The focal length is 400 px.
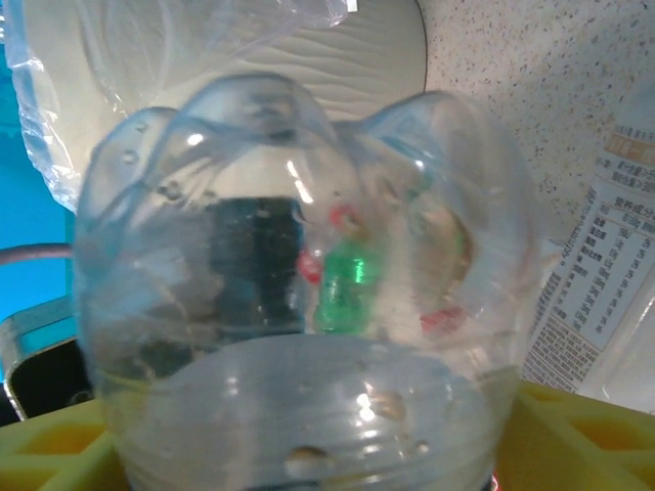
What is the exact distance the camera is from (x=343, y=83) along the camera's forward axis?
0.329 metres

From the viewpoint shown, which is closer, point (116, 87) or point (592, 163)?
point (592, 163)

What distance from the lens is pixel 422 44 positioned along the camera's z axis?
0.355 metres

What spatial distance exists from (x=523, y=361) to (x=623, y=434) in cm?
11.0

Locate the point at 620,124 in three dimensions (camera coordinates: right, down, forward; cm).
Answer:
(10.2, -4.4, 13.9)

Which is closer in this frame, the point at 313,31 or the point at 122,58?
the point at 122,58

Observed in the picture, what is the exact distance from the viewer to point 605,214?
0.458 ft

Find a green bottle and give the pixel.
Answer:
[347,281]

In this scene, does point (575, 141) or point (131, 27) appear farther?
point (131, 27)

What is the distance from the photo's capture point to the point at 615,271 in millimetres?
138

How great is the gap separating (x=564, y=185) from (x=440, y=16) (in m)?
0.200

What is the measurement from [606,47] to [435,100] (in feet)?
0.466

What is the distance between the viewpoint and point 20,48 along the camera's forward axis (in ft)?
0.803

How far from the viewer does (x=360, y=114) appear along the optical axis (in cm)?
34.5

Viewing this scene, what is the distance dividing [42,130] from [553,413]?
0.324 m

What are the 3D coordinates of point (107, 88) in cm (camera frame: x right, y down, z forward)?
(-14.7, -10.7, 26.4)

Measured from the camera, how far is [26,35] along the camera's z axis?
243mm

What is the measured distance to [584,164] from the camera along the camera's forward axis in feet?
0.711
